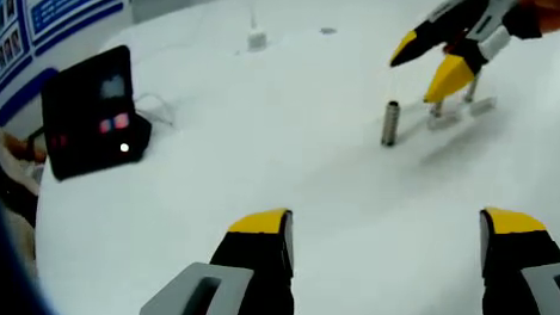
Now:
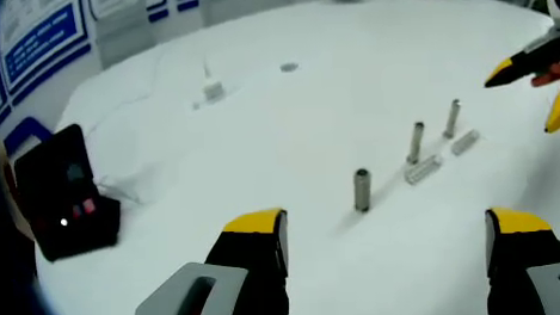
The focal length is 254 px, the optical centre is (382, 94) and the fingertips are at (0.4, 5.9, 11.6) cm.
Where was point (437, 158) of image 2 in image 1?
[457, 114]
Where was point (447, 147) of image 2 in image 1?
[466, 108]
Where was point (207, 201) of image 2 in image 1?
[241, 129]
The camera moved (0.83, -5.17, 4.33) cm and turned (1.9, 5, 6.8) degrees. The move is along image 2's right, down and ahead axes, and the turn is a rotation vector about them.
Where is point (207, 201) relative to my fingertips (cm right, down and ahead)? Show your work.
Match in image 1: (241, 129)
Lens distortion: too large to triangulate
Estimated depth ≈ 22.1 cm
Right of the camera ≈ -20.1 cm
Down from the camera ≈ 12.3 cm
From the fingertips = (right, down, depth) − fingertips = (-20.1, 12.3, 22.1) − (0.4, 5.9, 11.6) = (-20.5, 6.4, 10.5) cm
Is that point where the fingertips would close? no
